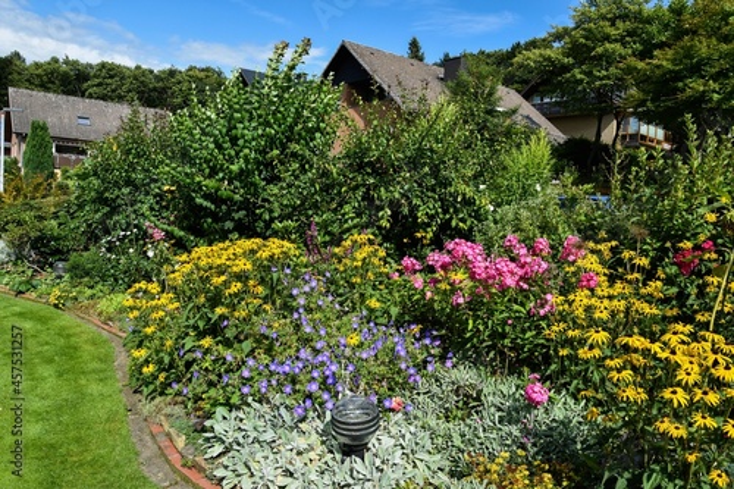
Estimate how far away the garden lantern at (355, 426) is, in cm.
304.1
